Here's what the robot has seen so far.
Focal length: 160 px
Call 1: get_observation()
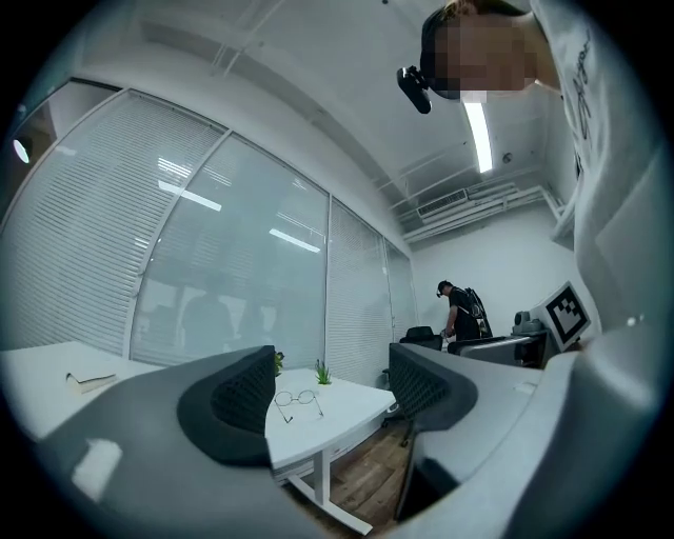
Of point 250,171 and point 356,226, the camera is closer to point 250,171.
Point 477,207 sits 209 centimeters from the camera.
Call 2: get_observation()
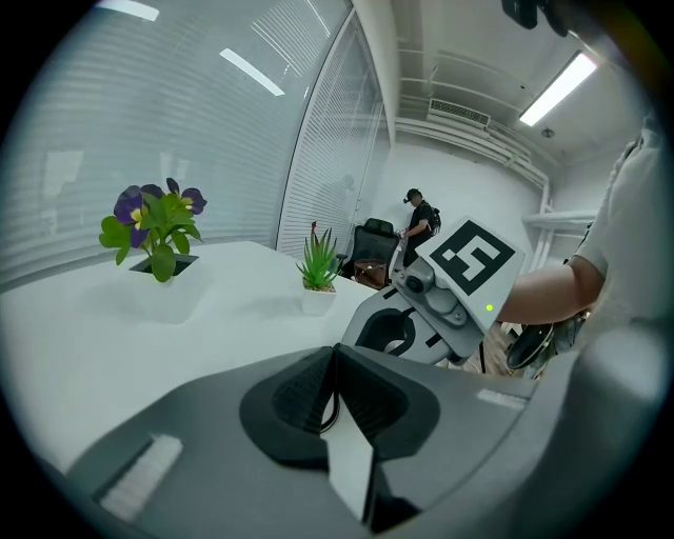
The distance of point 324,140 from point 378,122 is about 121 centimeters.
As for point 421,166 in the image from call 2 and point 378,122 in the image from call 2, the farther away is point 421,166 in the image from call 2.
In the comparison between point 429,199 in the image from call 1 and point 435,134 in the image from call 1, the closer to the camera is point 435,134 in the image from call 1.
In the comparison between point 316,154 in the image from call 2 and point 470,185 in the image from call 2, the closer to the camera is point 316,154 in the image from call 2.
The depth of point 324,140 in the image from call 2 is 71 centimeters.
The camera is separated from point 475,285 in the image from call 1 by 219 centimeters.
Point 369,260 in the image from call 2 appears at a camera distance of 142 centimeters.
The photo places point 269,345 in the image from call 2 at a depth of 16 centimeters.
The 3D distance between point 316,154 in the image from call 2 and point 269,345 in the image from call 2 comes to 85 centimeters.
